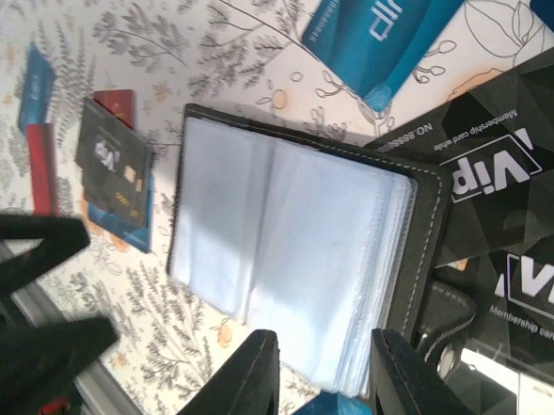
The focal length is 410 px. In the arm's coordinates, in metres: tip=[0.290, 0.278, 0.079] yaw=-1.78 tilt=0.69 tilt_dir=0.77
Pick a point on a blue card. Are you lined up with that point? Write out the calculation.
Blue card: at (382, 18)
Where the gripper would land, going straight down: (434, 285)
Error right in the image ≈ -0.021 m
Error up in the image ≈ 0.101 m
Image right, in the arm's axes = (cos(yaw), sin(yaw)) = (cos(-1.78), sin(-1.78)) = (-0.208, -0.978)
Image up, in the arm's axes = (-sin(yaw), cos(yaw)) = (0.978, -0.208)
Move = error right × image right + error up × image up = -0.021 × (-0.208, -0.978) + 0.101 × (0.978, -0.208) = (0.103, 0.000) m
New position = tip + move = (0.290, 0.278) + (0.103, 0.000) = (0.393, 0.278) m
Length of the move = √(0.103² + 0.000²) = 0.103 m
Lined up (within 0.02 m)? 0.103 ≥ 0.02, so no
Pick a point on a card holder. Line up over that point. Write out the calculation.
Card holder: at (309, 216)
Where the gripper would land, going straight down: (434, 285)
Error right in the image ≈ -0.049 m
Error up in the image ≈ 0.023 m
Image right, in the arm's axes = (cos(yaw), sin(yaw)) = (cos(-1.78), sin(-1.78)) = (-0.208, -0.978)
Image up, in the arm's axes = (-sin(yaw), cos(yaw)) = (0.978, -0.208)
Move = error right × image right + error up × image up = -0.049 × (-0.208, -0.978) + 0.023 × (0.978, -0.208) = (0.033, 0.043) m
New position = tip + move = (0.290, 0.278) + (0.033, 0.043) = (0.323, 0.321) m
Length of the move = √(0.033² + 0.043²) = 0.054 m
Lined up already (within 0.02 m)? 0.054 ≥ 0.02, so no
